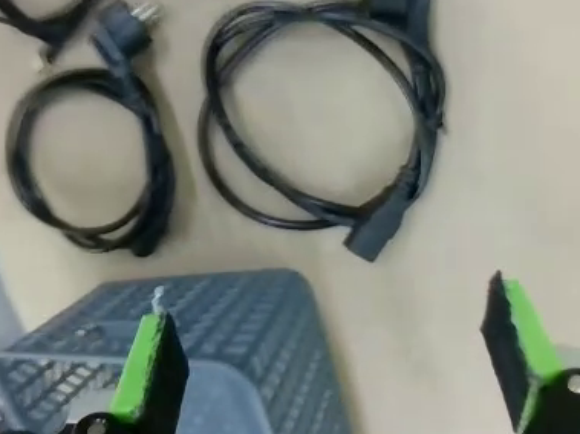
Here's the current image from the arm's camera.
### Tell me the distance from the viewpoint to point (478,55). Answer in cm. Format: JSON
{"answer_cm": 30.2}

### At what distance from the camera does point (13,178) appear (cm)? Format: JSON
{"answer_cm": 41.5}

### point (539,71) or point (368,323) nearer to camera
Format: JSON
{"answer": "point (539,71)"}

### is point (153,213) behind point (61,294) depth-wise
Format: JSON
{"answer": false}

